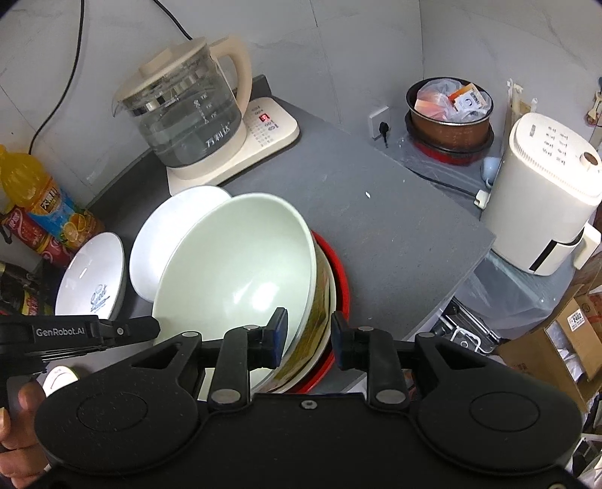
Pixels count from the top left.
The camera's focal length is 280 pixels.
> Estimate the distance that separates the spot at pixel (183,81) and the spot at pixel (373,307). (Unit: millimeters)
About 334 mm.
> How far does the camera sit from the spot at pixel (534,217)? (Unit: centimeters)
Somewhere near 34.8 cm.
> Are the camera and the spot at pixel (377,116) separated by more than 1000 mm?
No
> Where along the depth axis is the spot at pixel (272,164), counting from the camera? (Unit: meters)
Depth: 0.395 m.
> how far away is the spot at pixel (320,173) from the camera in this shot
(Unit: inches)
Maybe 14.3 in.
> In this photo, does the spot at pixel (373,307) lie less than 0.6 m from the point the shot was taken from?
Yes
